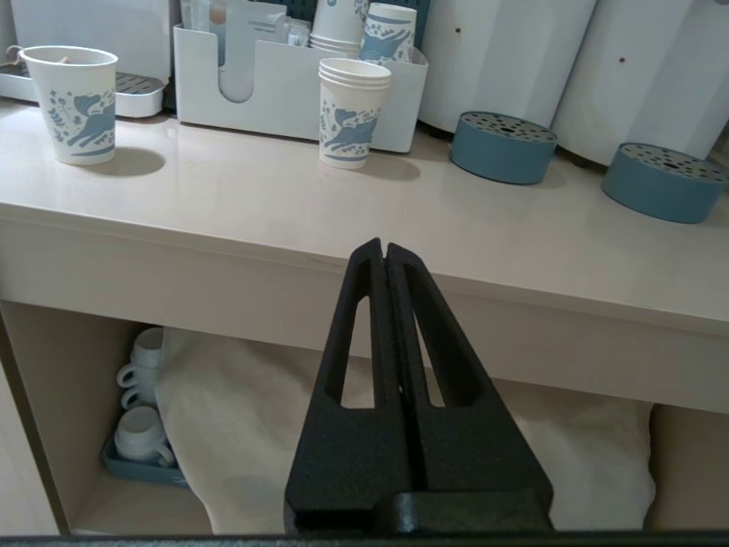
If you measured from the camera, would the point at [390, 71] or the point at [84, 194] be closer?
The point at [84, 194]
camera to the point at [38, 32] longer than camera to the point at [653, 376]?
Yes
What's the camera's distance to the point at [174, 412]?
66.0 centimeters
